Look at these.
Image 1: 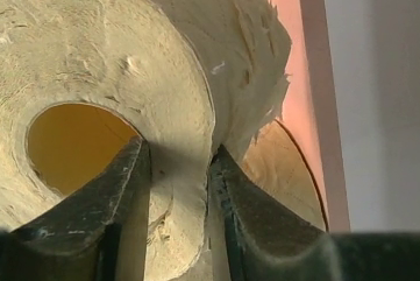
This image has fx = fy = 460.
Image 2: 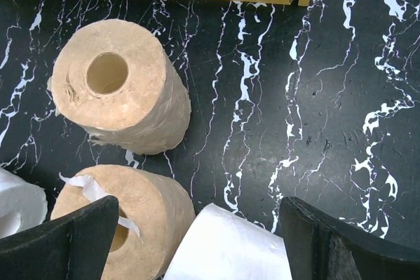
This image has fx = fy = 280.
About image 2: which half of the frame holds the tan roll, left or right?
Left

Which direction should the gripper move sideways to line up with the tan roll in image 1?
Left

